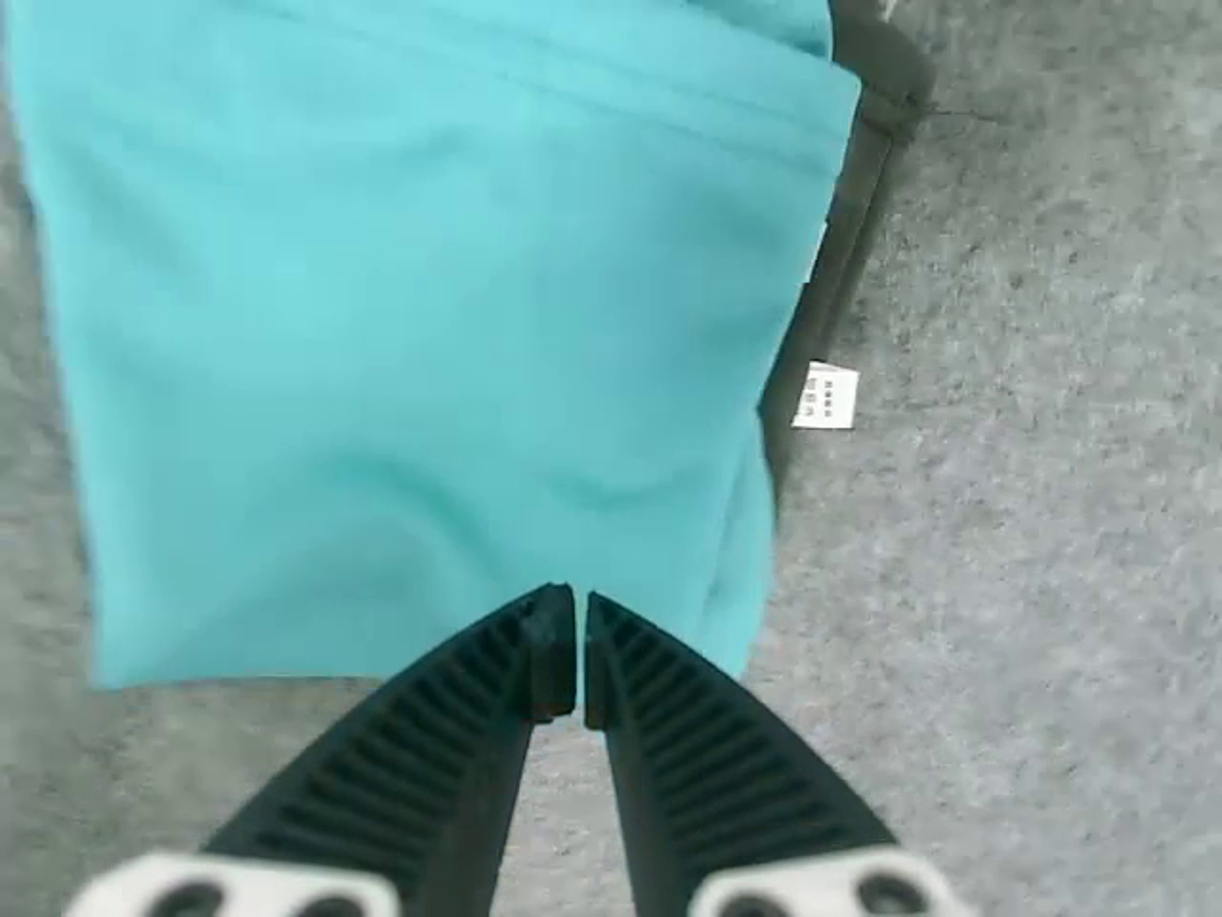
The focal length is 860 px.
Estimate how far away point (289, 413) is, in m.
0.18
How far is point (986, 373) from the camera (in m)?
0.23
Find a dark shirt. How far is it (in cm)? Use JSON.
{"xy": [867, 180], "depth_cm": 19.3}
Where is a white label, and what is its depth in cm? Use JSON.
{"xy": [829, 396], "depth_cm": 20.0}
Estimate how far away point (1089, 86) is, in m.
0.21
